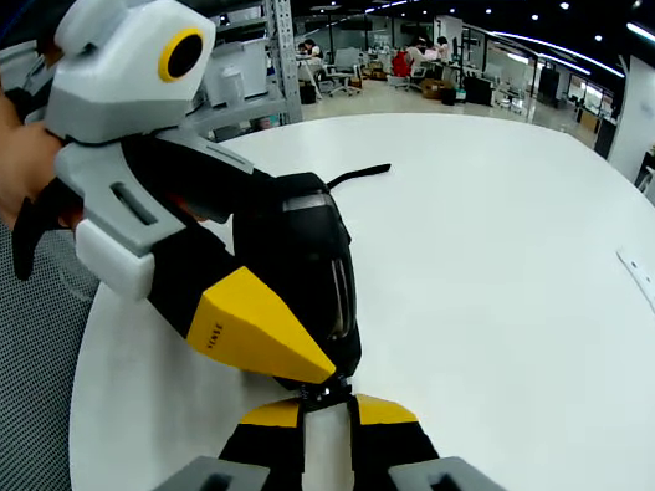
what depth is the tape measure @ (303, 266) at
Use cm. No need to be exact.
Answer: 9 cm
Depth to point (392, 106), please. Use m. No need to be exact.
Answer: 3.06 m
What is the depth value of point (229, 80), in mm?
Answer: 809 mm
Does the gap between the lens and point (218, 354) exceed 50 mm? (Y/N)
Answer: Y
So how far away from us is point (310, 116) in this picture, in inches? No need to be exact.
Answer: 114 in
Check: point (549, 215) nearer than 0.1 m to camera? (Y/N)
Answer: N
